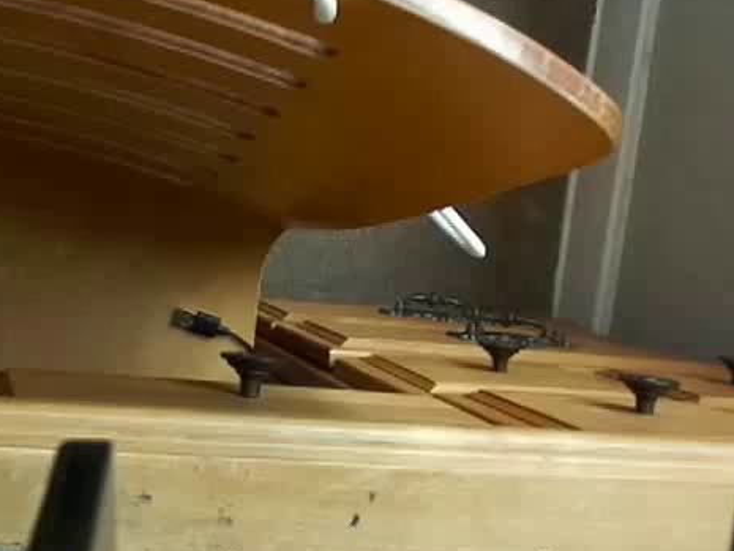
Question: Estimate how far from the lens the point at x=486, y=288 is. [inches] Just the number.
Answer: 55.4

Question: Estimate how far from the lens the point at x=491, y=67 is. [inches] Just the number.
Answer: 16.4

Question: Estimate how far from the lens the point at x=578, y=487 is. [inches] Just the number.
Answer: 19.5

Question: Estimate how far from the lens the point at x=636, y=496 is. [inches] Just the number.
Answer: 19.9

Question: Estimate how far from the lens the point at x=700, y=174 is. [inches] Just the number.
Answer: 47.8

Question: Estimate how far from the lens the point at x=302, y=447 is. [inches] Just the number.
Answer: 17.8

